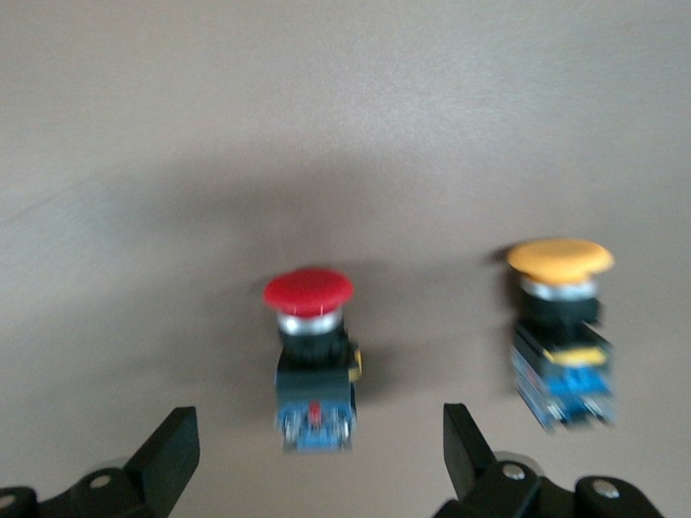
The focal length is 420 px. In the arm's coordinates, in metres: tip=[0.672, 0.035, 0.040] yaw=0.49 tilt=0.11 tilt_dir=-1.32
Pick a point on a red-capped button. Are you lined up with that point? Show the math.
Red-capped button: pixel (310, 362)
Going straight down, the gripper lands at: (324, 385)
Offset right in the picture ~ -0.006 m
Offset up in the picture ~ 0.010 m
Picture right, in the arm's axes = (cos(yaw), sin(yaw)) = (cos(0.49), sin(0.49)) = (0.882, 0.471)
Picture up, in the arm's axes = (-sin(yaw), cos(yaw)) = (-0.471, 0.882)
Move = offset right * picture right + offset up * picture up = -0.006 * (0.882, 0.471) + 0.010 * (-0.471, 0.882) = (-0.010, 0.006) m
Target = tip + move = (0.672, 0.035) + (-0.010, 0.006) = (0.662, 0.041) m
Distance to move = sqrt((-0.010)**2 + 0.006**2) = 0.012 m
Lined up (within 0.02 m)? 0.012 < 0.02, so yes
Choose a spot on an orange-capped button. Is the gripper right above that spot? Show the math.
Orange-capped button: pixel (561, 324)
Going straight down, the gripper lands at: (324, 385)
Offset right in the picture ~ 0.101 m
Offset up in the picture ~ 0.029 m
Picture right, in the arm's axes = (cos(yaw), sin(yaw)) = (cos(0.49), sin(0.49)) = (0.882, 0.471)
Picture up, in the arm's axes = (-sin(yaw), cos(yaw)) = (-0.471, 0.882)
Move = offset right * picture right + offset up * picture up = 0.101 * (0.882, 0.471) + 0.029 * (-0.471, 0.882) = (0.075, 0.073) m
Target = tip + move = (0.672, 0.035) + (0.075, 0.073) = (0.747, 0.108) m
Distance to move = sqrt(0.075**2 + 0.073**2) = 0.105 m
Lined up (within 0.02 m)? 0.105 >= 0.02, so no
